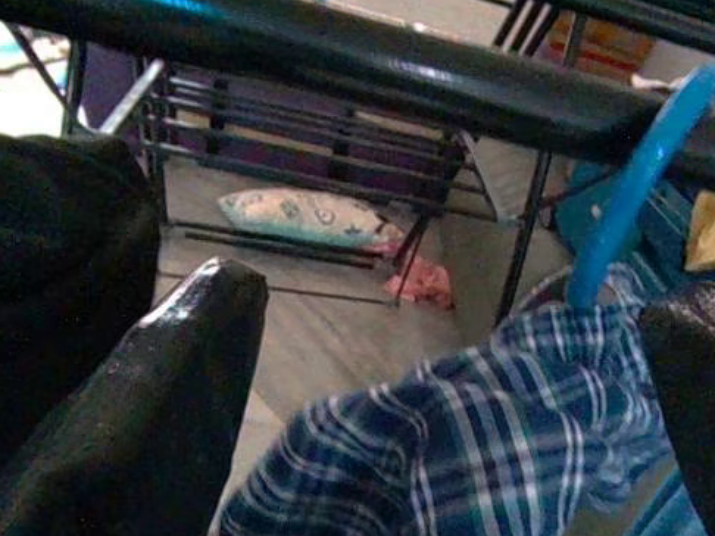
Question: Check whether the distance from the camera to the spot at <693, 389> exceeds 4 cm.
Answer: yes

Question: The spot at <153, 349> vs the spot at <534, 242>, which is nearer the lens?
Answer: The spot at <153, 349> is closer.

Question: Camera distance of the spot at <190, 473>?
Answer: 7.5 cm, roughly.

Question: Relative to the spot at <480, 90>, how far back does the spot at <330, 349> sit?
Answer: Looks like 96.9 cm.

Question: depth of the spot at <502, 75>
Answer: Estimated at 15.5 cm.

